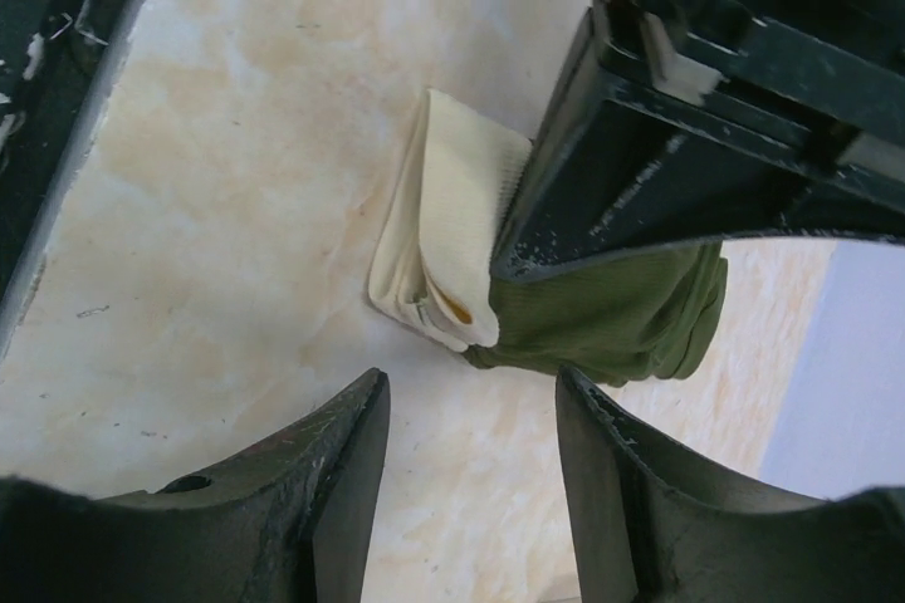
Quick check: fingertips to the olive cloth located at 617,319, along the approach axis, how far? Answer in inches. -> 2.0
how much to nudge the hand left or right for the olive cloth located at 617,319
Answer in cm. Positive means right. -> 5.5
